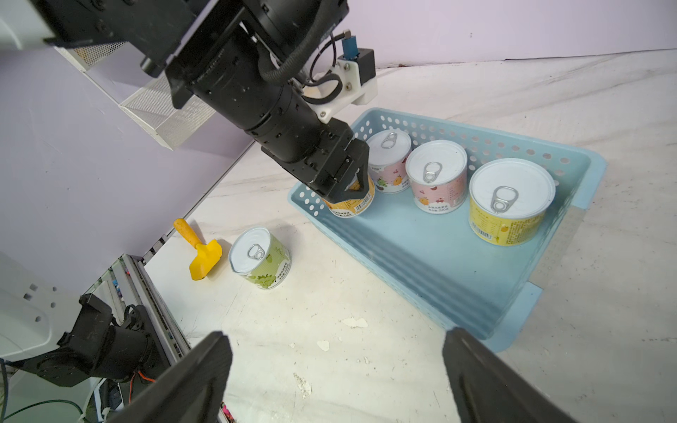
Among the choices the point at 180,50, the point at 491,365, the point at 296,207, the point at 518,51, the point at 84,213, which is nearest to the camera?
the point at 491,365

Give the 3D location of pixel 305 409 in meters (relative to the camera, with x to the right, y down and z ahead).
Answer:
(-0.033, 0.216, 0.270)

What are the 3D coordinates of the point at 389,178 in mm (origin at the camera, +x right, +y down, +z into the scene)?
(83, -39, 362)

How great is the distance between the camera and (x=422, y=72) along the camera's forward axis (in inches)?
21.73

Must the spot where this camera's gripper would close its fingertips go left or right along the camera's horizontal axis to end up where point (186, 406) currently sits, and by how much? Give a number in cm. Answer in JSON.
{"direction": "left", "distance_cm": 4.5}

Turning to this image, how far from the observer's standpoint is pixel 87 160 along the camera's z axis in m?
0.51

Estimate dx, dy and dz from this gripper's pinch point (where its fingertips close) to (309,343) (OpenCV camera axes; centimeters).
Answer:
(-3.3, 11.5, 21.4)

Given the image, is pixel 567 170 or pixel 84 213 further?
pixel 84 213

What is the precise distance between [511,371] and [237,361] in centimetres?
36.1

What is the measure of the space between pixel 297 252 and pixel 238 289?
0.12m

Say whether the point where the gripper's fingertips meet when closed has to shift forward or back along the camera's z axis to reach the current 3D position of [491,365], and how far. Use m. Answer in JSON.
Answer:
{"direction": "back", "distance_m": 0.025}

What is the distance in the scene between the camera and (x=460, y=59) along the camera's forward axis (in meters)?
0.51

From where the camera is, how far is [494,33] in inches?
17.41

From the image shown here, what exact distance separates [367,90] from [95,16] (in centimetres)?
21.2

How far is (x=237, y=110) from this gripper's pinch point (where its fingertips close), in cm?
15.8

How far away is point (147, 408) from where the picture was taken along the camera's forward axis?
60mm

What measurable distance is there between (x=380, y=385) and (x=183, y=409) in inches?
9.53

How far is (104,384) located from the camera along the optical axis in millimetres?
394

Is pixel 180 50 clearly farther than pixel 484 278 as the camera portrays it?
No

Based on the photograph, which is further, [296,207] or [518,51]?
[518,51]

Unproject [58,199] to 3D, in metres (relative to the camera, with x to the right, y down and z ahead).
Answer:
(-0.579, -0.012, 0.496)

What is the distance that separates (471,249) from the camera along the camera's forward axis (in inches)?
11.62

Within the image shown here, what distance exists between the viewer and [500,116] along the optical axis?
396 millimetres

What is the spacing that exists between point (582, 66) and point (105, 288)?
1.03 metres

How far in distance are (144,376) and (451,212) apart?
510 millimetres

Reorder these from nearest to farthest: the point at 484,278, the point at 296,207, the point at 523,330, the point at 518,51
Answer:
the point at 523,330
the point at 484,278
the point at 296,207
the point at 518,51

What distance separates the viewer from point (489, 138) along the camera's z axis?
28.7cm
